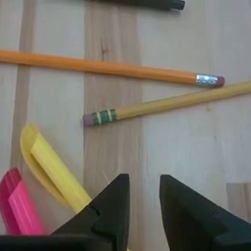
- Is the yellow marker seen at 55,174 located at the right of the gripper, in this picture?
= No
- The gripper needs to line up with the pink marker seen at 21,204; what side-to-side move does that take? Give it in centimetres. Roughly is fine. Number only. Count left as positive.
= 7
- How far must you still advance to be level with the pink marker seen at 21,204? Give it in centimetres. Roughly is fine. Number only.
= 2
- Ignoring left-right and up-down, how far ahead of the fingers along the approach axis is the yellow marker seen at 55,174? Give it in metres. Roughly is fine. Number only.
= 0.03
